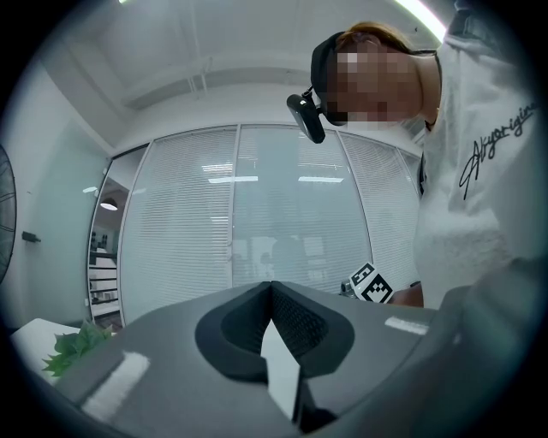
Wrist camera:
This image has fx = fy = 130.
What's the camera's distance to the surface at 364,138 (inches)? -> 50.9 inches
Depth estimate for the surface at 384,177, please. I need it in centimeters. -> 114.3 centimeters
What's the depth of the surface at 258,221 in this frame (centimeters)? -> 90.2 centimeters
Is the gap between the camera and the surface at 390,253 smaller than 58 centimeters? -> No
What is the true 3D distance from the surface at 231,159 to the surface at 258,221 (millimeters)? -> 610 millimeters
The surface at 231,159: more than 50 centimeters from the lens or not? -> Yes
